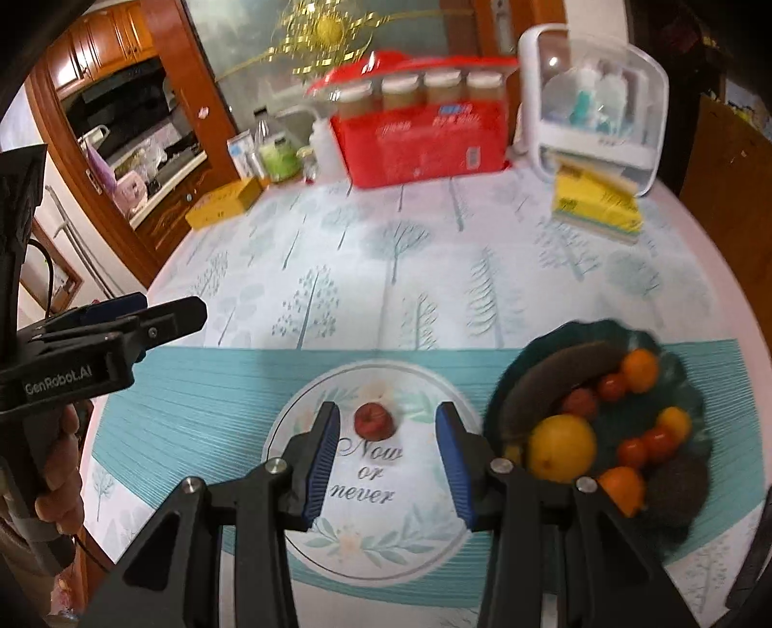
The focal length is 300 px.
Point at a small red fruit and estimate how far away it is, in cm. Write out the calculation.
Position in the image: (373, 421)
Edges: (353, 427), (393, 416)
Size in pixels = sqrt((393 - 353)^2 + (427 - 416)^2) = 41 px
True size: about 3.3 cm
Distance = focal length * true size / size in pixels = 300 * 3.3 / 41 = 24.1 cm
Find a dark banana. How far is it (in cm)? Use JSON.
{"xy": [555, 382], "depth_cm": 19.7}
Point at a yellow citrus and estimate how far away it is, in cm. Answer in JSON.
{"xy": [562, 448], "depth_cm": 15.6}
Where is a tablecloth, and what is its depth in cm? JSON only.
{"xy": [367, 483], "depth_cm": 21.8}
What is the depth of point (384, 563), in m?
0.177
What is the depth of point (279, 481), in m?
0.071
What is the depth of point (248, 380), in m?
0.299
